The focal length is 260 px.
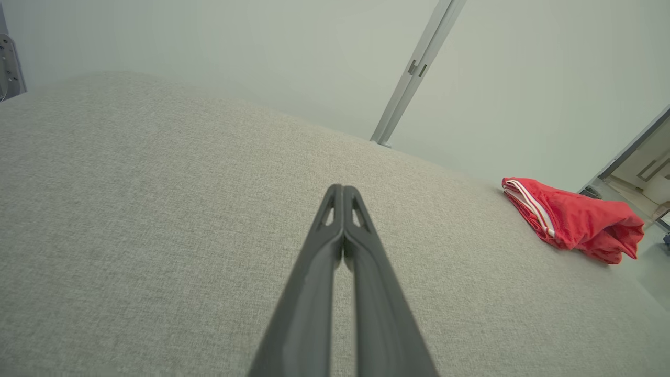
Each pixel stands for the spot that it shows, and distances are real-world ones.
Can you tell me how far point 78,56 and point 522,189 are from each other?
1016mm

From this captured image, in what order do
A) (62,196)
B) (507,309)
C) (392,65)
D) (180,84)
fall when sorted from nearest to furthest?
(62,196), (507,309), (180,84), (392,65)

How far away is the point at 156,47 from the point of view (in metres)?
0.585

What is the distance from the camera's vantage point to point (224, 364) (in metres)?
0.149

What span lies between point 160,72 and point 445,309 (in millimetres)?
759

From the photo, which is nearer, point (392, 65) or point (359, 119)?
point (392, 65)

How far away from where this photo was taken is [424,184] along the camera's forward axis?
1.319ft

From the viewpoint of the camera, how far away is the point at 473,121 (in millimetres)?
815

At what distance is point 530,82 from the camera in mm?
761

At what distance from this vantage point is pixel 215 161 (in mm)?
270

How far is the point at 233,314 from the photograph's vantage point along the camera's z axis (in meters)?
0.169

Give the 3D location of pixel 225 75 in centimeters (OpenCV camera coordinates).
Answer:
(-27.7, -26.3, 64.2)

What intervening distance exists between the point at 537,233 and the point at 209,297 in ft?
1.597

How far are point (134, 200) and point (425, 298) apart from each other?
263 mm

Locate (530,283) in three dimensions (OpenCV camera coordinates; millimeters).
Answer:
(239, 127, 303)

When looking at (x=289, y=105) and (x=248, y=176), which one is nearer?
(x=248, y=176)

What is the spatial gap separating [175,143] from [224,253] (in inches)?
5.76

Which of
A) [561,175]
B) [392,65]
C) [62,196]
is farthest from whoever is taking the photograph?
[561,175]

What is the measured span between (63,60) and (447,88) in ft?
3.268

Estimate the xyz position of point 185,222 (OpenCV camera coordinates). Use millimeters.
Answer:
(-121, 35, 204)

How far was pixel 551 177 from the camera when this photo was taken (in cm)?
100.8

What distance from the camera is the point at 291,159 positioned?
321 millimetres

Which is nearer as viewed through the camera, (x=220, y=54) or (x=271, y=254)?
(x=271, y=254)
